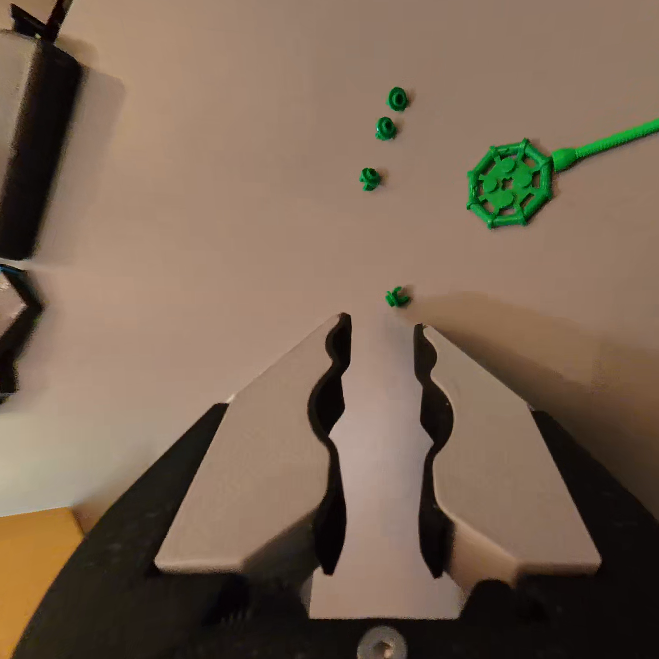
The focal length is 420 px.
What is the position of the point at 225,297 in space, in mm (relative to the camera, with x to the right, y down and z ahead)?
(-47, -13, 214)

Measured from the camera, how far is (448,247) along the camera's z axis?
15.4 cm

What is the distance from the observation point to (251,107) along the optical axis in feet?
0.70

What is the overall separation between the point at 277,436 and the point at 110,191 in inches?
9.29

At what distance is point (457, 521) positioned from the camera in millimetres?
64

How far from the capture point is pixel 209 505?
0.07 metres

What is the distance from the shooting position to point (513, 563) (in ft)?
0.19

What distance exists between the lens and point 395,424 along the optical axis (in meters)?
0.16

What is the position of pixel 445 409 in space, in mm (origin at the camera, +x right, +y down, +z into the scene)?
(28, 19, 94)

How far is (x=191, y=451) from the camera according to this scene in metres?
0.09

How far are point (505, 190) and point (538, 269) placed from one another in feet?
0.10

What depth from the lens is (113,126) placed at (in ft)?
0.90

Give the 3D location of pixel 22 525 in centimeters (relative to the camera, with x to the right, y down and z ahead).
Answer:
(-15.9, 10.6, 24.1)

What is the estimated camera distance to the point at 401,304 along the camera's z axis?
6.30 inches

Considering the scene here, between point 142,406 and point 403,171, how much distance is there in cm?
18.1
